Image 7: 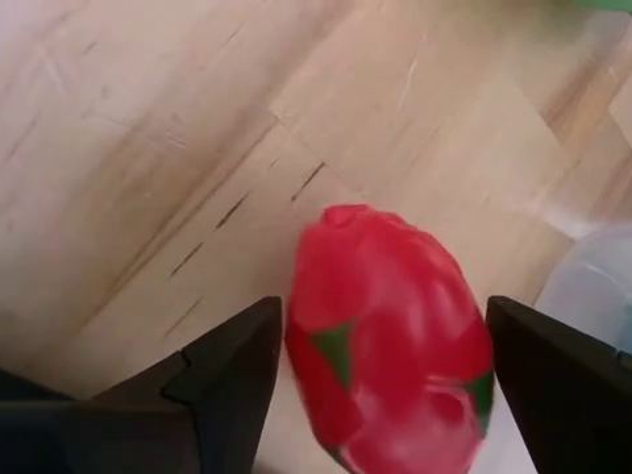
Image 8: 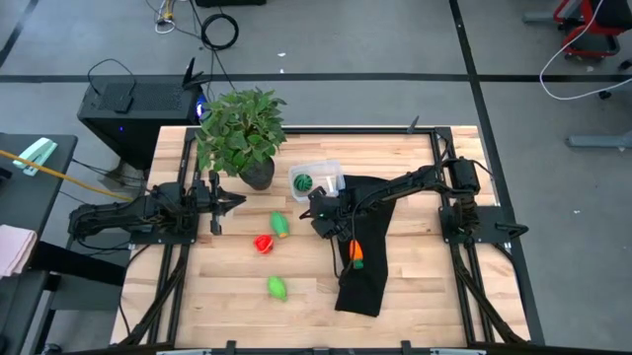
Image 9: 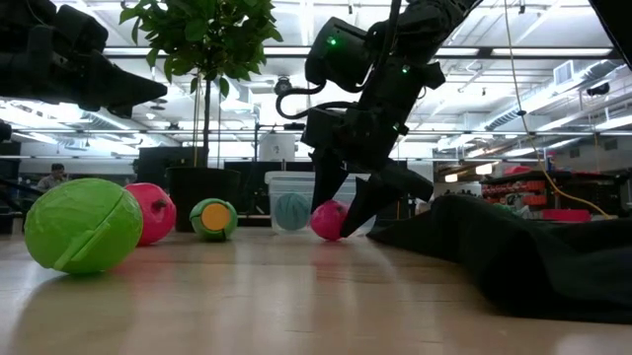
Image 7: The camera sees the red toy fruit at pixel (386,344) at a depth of 8.4 cm.
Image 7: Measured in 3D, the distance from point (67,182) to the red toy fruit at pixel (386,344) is 7.7 cm.
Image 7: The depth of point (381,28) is 11.8 cm.
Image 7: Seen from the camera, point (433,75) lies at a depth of 12.5 cm.
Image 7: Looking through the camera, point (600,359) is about 6.7 cm away.
